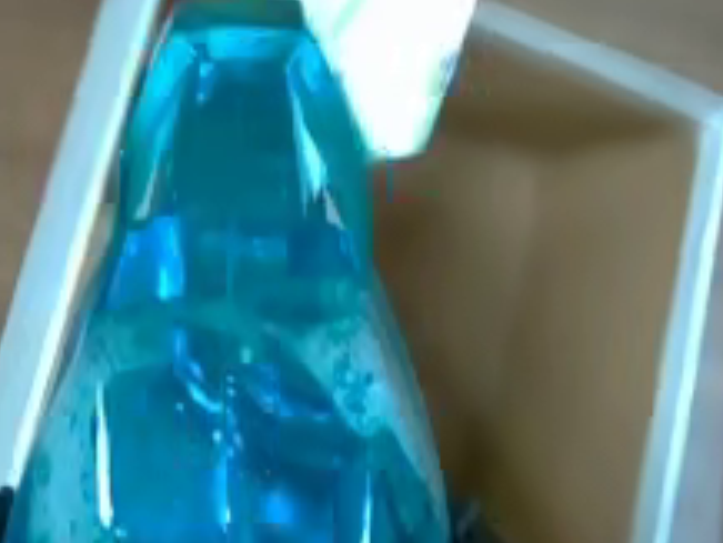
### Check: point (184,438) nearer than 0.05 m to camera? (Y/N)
N

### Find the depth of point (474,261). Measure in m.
approx. 0.422 m

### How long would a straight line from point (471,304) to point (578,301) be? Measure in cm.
approx. 4.5 cm

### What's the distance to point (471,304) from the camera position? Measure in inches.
approx. 16.5 in

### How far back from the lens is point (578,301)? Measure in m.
approx. 0.391 m

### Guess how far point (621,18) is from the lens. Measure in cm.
approx. 45.5 cm

